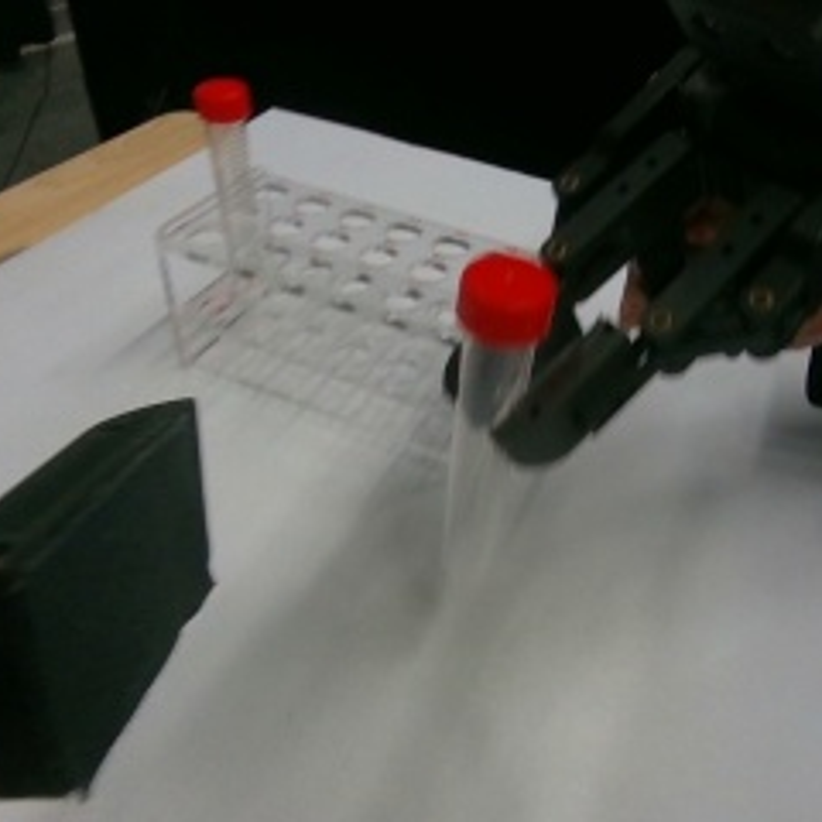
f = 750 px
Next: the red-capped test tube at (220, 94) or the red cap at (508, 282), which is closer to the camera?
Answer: red cap
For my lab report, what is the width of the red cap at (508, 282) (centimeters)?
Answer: 2.0
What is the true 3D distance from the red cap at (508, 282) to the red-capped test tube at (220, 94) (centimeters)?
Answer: 20.5
